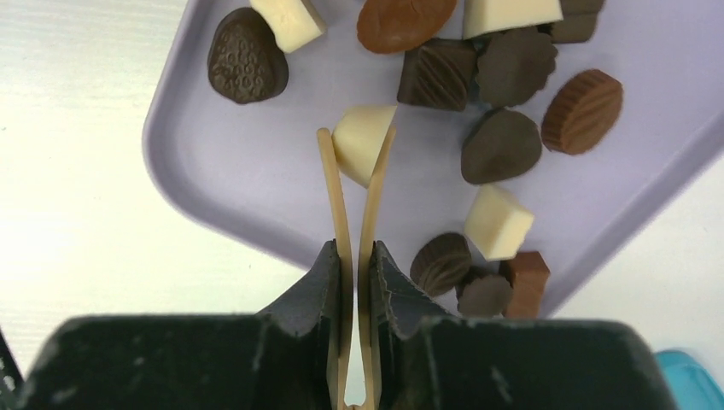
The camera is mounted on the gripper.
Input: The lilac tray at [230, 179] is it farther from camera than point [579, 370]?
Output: yep
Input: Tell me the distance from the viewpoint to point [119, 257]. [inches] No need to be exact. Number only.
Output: 7
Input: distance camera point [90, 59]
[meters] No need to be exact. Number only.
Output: 0.14
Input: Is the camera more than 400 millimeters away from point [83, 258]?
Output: nope
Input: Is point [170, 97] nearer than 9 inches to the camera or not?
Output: yep
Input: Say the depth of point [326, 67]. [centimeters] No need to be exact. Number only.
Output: 15
